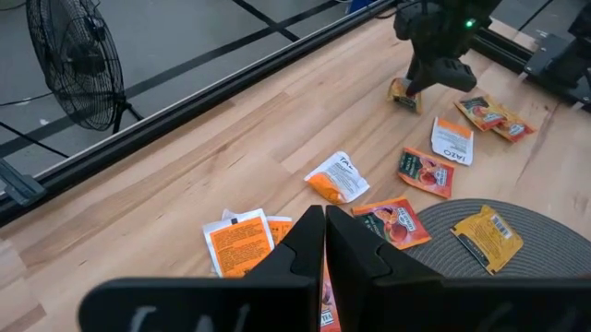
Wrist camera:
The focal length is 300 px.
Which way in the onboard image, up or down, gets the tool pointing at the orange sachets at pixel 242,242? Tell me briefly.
Down in the wrist-cam view.
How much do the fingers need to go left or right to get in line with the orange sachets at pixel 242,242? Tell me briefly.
Maybe 6.9 centimetres left.
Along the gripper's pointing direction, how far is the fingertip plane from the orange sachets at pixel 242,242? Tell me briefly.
The orange sachets at pixel 242,242: 17.0 centimetres.
